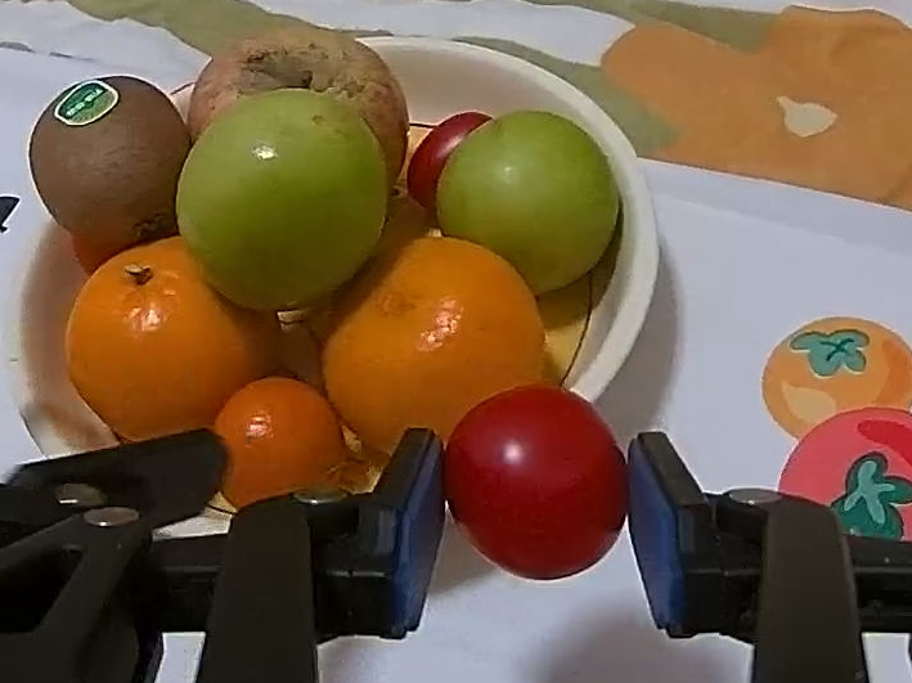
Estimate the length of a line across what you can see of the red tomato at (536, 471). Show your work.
Actual span ≈ 2.9 cm
Opposite edges: (536, 386), (536, 578)
Span in the image = 578 - 386 = 192 px
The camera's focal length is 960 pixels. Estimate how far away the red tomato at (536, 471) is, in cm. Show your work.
Distance from the camera = focal length × actual span / span in the image = 960 × 2.9 / 192 = 14.5 cm
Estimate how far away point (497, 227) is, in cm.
26.4
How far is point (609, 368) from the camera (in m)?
0.239
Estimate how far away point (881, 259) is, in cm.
30.2
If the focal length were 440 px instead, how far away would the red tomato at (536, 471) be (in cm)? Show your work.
Distance from the camera = focal length × actual span / span in the image = 440 × 2.9 / 192 = 6.6 cm
